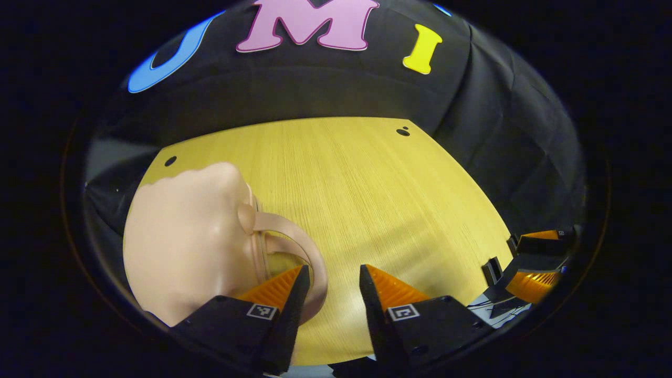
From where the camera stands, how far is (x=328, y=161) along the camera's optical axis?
0.40 meters

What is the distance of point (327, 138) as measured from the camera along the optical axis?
1.528 feet

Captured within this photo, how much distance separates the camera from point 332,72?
0.39 meters

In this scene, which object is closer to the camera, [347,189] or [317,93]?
[347,189]

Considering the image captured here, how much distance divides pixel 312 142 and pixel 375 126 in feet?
0.83

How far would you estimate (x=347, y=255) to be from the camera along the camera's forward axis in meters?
0.26

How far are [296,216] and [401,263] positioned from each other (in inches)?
8.20

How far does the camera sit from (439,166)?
0.46 m

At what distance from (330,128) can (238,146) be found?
289 mm

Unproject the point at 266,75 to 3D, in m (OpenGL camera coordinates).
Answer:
(-0.204, 0.370, -0.330)

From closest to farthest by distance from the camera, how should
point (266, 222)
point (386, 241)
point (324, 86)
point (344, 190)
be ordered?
point (266, 222)
point (386, 241)
point (344, 190)
point (324, 86)

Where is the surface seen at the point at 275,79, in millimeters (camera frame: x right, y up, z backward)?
(-183, 367, -355)

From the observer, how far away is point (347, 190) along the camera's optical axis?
34.9 centimetres

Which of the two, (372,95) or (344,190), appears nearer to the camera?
(344,190)

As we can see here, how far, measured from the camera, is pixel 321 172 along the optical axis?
37.4 centimetres

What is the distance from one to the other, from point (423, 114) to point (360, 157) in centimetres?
51.1

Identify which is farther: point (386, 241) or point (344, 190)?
point (344, 190)

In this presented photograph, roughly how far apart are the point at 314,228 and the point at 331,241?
0.04 metres

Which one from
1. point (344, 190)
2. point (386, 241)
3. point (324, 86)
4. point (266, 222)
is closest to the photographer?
point (266, 222)

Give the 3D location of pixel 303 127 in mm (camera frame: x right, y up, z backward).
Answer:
(-116, 235, -495)

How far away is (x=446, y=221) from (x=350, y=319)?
0.30 metres

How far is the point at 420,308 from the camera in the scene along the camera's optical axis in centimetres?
6.2

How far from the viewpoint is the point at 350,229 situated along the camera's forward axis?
11.51 inches
